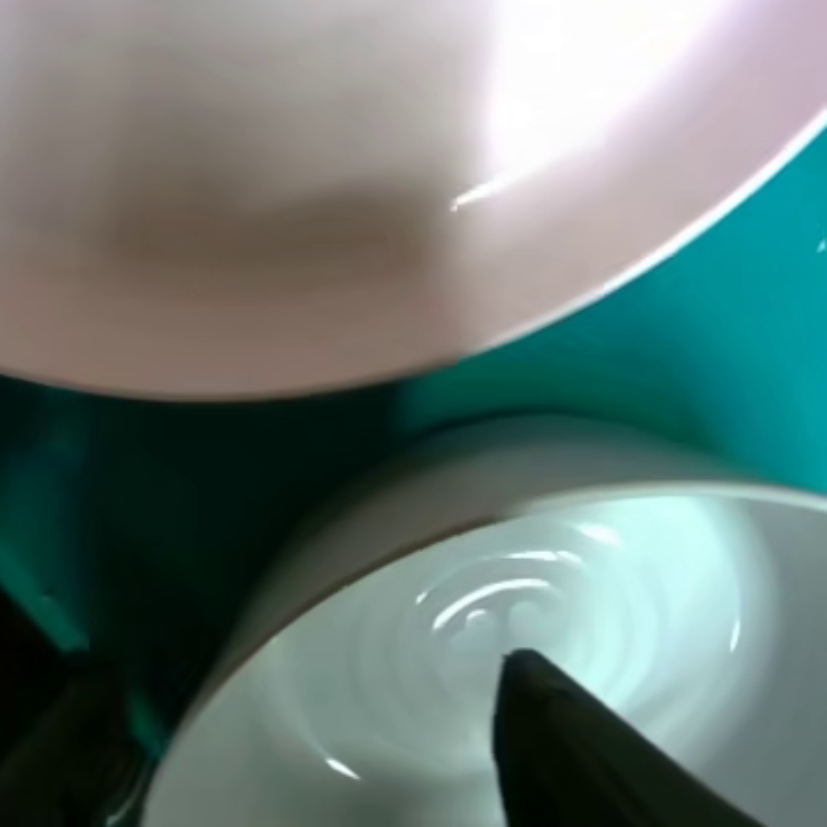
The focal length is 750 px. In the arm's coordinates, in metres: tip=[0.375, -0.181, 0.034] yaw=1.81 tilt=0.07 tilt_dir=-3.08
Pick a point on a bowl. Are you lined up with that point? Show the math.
Bowl: pixel (609, 607)
Spot straight below the gripper: (305, 570)
Gap right in the image ≈ 0.054 m
Gap up in the image ≈ -0.014 m
Image right, in the arm's axes = (cos(yaw), sin(yaw)) = (cos(1.81), sin(1.81)) = (-0.237, 0.972)
Image up, in the arm's axes = (-sin(yaw), cos(yaw)) = (-0.972, -0.237)
Move = gap right * image right + gap up * image up = 0.054 * (-0.237, 0.972) + (-0.014) * (-0.972, -0.237) = (0.001, 0.056) m
New position = tip + move = (0.375, -0.181) + (0.001, 0.056) = (0.376, -0.125) m
Distance to move = sqrt(0.001^2 + 0.056^2) = 0.056 m
Lined up (within 0.02 m)? 0.056 >= 0.02, so no
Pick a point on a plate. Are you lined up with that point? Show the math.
Plate: pixel (267, 184)
Spot straight below the gripper: (305, 570)
Gap right in the image ≈ -0.005 m
Gap up in the image ≈ 0.058 m
Image right, in the arm's axes = (cos(yaw), sin(yaw)) = (cos(1.81), sin(1.81)) = (-0.237, 0.972)
Image up, in the arm's axes = (-sin(yaw), cos(yaw)) = (-0.972, -0.237)
Move = gap right * image right + gap up * image up = -0.005 * (-0.237, 0.972) + 0.058 * (-0.972, -0.237) = (-0.055, -0.019) m
New position = tip + move = (0.375, -0.181) + (-0.055, -0.019) = (0.320, -0.200) m
Distance to move = sqrt((-0.055)^2 + (-0.019)^2) = 0.058 m
Lined up (within 0.02 m)? 0.058 >= 0.02, so no
